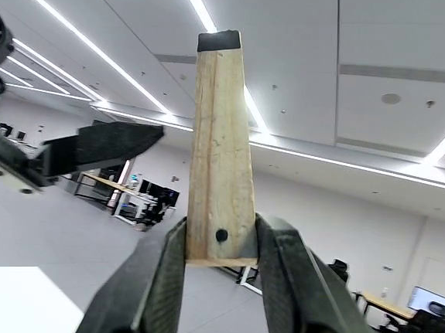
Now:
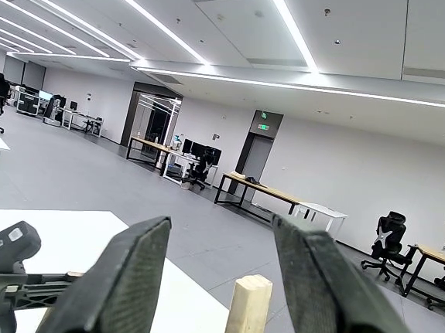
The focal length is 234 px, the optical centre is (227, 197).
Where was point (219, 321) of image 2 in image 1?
out of view
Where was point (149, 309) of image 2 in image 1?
on the gripper
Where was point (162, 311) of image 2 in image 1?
out of view
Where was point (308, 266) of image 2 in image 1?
on the gripper
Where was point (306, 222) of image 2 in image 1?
on the gripper
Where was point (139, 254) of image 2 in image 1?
on the gripper
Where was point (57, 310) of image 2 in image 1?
on the gripper
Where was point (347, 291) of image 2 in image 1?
on the gripper
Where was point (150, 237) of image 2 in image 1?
on the gripper
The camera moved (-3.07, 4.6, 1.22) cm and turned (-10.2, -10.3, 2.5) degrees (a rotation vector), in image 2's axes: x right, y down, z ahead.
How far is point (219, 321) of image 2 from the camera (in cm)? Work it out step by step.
Same point in image 1: out of view, so can't triangulate
Estimated depth ≈ 45.1 cm
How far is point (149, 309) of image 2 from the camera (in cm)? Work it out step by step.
Same point in image 1: it moves with the camera, so can't triangulate
Estimated depth ≈ 7.8 cm
